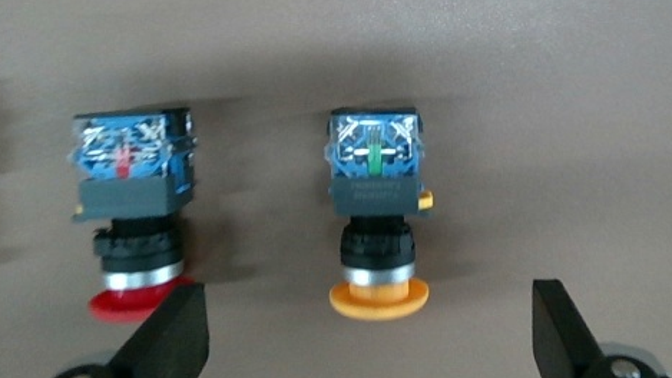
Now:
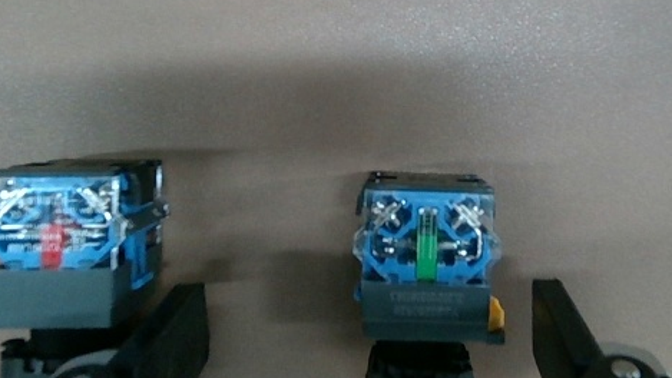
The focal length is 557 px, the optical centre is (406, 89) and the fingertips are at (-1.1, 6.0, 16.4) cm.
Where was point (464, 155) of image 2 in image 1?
[405, 93]
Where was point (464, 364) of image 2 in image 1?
[404, 229]
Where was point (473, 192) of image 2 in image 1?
[404, 114]
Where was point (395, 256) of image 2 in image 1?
[353, 160]
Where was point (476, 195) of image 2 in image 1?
[406, 115]
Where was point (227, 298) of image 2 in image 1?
[242, 202]
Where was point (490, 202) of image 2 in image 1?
[416, 120]
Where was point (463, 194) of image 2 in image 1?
[397, 115]
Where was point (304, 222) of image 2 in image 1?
[293, 145]
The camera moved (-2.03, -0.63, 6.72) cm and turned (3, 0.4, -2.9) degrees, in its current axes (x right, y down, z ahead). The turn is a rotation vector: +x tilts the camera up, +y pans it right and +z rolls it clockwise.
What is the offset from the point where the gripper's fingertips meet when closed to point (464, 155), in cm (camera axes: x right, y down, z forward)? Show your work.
In image 1: (405, 93)
Lens distortion: small
Without the rotation = (405, 93) rotated by (-3, -0.4, 2.9) degrees = (400, 122)
Disparity in x = 400 − 464 = -64 px
Pixels from centre = 400 − 406 = -6 px
Depth = (focal length × move right − pixels from centre × move ahead) ÷ disparity = (557 × (-2.03) − (-6) × 6.72) ÷ (-64) = (-1130.71 − (-40.32)) ÷ (-64) = -1090.39 ÷ (-64) = 17.0 cm
Right of the camera = (x − centre x) × depth ÷ focal length = (464 − 406) × 17.0 ÷ 557 = 1.8 cm
Down from the camera = (y − centre y) × depth ÷ focal length = (155 − 89) × 17.0 ÷ 557 = 2.0 cm
From the fingertips = (right, down, depth) − fingertips = (1.8, 2.0, 17.0) − (-1.1, 6.0, 16.4) = (2.9, -4.0, 0.6) cm
Between the fingers? no
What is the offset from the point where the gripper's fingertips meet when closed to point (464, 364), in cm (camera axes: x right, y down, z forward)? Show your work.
In image 1: (404, 229)
Lens distortion: small
Without the rotation = (404, 229) rotated by (-3, -0.4, 2.9) degrees = (392, 260)
Disparity in y = 260 − 364 = -104 px
Pixels from centre = 260 − 89 = 171 px
Depth = (focal length × move down − pixels from centre × move ahead) ÷ disparity = (557 × (-0.63) − 171 × 6.72) ÷ (-104) = (-350.91 − 1149.12) ÷ (-104) = -1500.03 ÷ (-104) = 14.4 cm
Right of the camera = (x − centre x) × depth ÷ focal length = (464 − 406) × 14.4 ÷ 557 = 1.5 cm
Down from the camera = (y − centre y) × depth ÷ focal length = (364 − 89) × 14.4 ÷ 557 = 7.1 cm
From the fingertips = (right, down, depth) − fingertips = (1.5, 7.1, 14.4) − (-1.1, 6.0, 16.4) = (2.6, 1.1, -2.0) cm
Between the fingers? maybe
